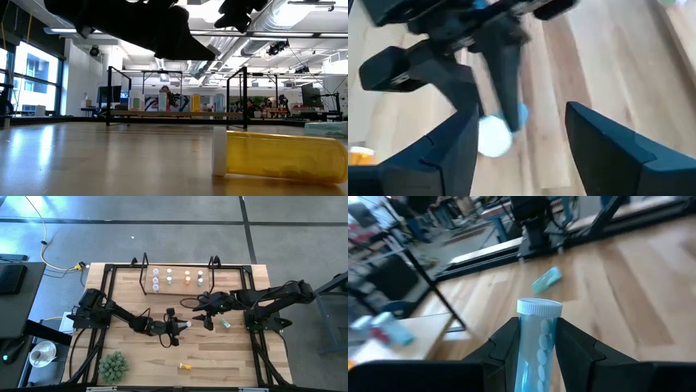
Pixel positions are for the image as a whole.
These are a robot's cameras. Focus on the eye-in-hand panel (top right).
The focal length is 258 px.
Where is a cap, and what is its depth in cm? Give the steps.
Location: (493, 136)
Endpoints: (494, 157), (496, 116)
Size in pixels = √((496 - 494)² + (157 - 116)²) = 41 px
True size ≈ 3.0 cm
Distance from the camera = focal length · true size / size in pixels = 258 · 3.0 / 41 = 18.9 cm
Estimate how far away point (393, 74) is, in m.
0.217
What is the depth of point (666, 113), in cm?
31.3
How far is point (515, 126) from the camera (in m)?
0.190
